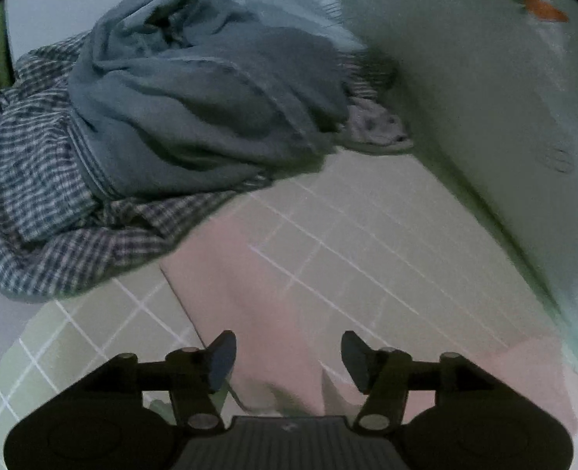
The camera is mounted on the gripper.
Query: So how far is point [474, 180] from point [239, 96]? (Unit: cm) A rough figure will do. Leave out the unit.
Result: 36
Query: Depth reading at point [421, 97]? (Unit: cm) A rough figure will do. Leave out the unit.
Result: 38
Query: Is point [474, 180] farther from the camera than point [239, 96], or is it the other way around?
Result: point [474, 180]
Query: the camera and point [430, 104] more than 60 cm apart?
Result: no
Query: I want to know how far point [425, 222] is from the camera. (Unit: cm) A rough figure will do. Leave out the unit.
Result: 31
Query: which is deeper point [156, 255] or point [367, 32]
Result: point [367, 32]
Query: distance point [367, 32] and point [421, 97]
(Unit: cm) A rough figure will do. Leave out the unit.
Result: 14
